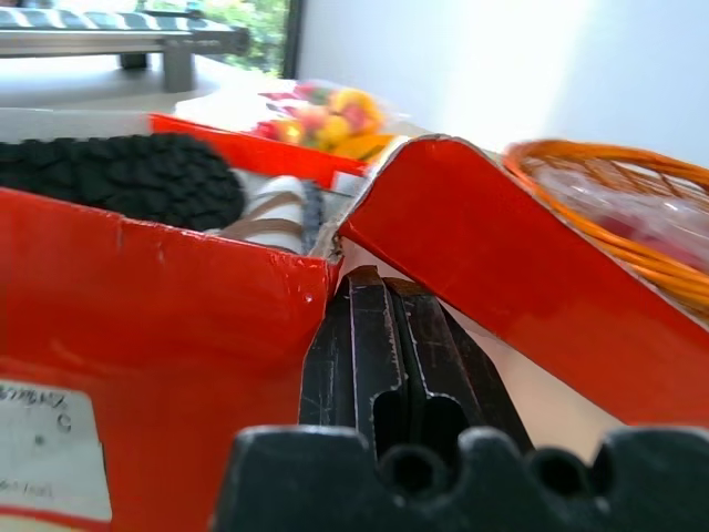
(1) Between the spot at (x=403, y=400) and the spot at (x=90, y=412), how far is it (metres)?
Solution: 0.076
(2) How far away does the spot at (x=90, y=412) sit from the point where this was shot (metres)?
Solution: 0.097
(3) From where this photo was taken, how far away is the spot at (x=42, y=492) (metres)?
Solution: 0.109
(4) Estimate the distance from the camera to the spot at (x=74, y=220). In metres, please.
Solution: 0.077
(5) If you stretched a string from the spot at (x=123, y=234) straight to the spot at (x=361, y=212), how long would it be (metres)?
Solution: 0.045
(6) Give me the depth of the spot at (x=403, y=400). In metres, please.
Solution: 0.063
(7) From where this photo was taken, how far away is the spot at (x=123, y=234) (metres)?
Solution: 0.079
